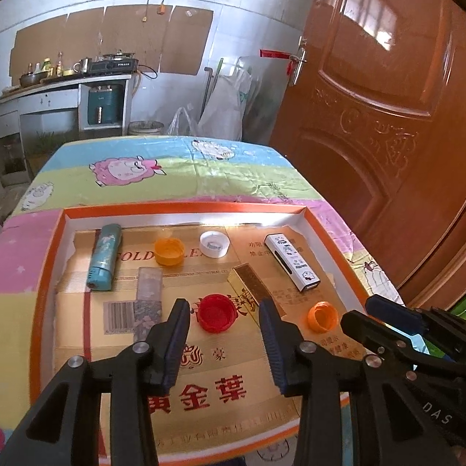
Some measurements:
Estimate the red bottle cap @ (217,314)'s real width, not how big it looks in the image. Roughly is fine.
3 cm.
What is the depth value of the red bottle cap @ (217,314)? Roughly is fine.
17 cm.
